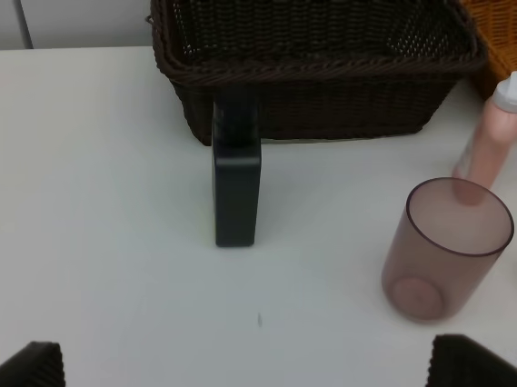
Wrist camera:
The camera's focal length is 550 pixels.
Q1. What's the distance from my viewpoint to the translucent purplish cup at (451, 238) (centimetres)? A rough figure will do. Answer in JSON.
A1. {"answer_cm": 41}

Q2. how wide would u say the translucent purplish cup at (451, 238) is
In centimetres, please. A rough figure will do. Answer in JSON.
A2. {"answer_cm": 6}

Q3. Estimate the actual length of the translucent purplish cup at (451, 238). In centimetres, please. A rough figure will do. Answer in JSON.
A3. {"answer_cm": 11}

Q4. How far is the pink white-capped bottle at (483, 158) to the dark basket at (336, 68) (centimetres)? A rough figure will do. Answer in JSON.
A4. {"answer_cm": 14}

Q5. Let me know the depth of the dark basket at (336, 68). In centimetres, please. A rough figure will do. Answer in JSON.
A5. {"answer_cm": 47}

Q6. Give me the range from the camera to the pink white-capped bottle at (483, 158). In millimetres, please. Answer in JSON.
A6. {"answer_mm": 463}

